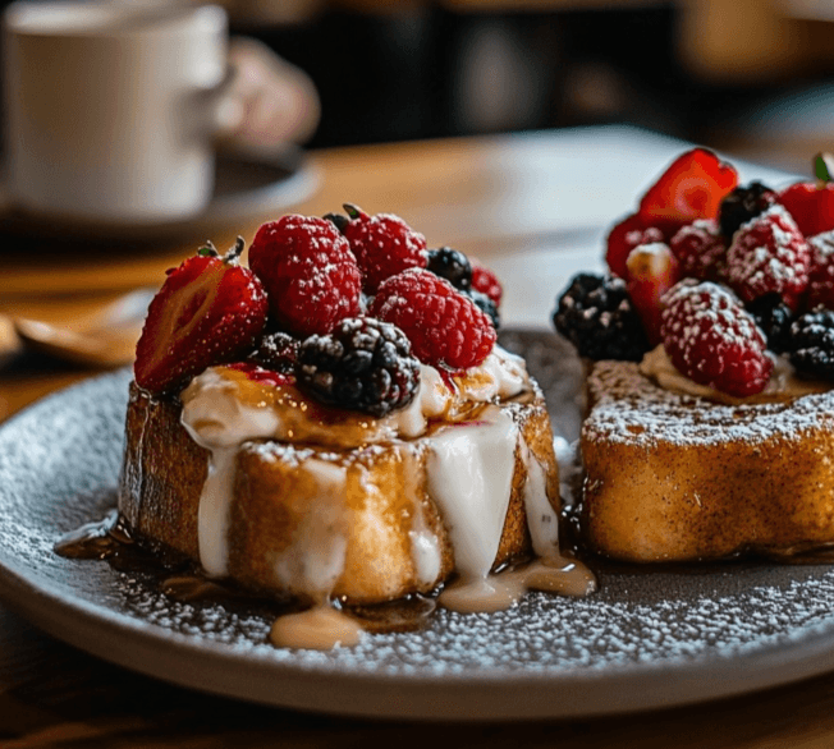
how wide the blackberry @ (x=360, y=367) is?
approx. 22 mm
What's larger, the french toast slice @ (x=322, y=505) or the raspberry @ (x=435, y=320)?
the french toast slice
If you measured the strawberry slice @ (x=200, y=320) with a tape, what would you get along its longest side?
approx. 34 mm
